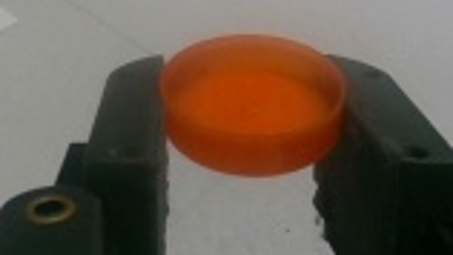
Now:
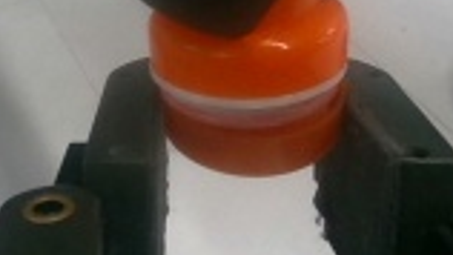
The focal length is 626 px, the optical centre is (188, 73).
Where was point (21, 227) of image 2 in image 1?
on the gripper
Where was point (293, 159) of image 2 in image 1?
on the gripper
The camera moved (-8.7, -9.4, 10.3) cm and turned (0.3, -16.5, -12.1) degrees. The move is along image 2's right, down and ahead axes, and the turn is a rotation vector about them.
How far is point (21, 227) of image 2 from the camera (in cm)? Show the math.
Match in image 1: it moves with the camera, so can't triangulate
Depth ≈ 6.7 cm
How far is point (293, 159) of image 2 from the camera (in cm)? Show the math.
Match in image 1: it moves with the camera, so can't triangulate
Depth ≈ 7.7 cm
